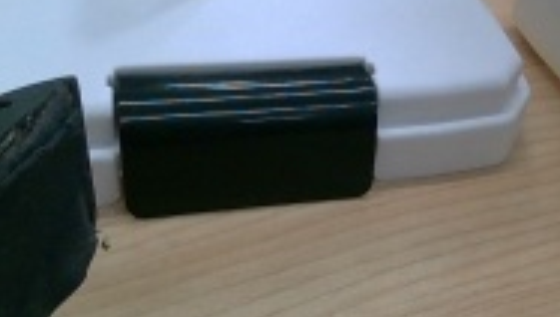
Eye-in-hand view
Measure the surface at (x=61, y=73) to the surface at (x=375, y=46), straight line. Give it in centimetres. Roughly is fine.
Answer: Around 9 cm, point to point.
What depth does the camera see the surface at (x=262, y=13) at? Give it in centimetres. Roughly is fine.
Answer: The surface at (x=262, y=13) sits about 20 cm away.
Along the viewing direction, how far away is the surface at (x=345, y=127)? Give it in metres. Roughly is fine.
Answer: Approximately 0.17 m.
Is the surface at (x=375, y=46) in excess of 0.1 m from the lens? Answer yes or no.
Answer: Yes.
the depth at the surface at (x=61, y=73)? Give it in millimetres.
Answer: The depth is 171 mm.
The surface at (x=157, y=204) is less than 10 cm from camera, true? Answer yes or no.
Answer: No.
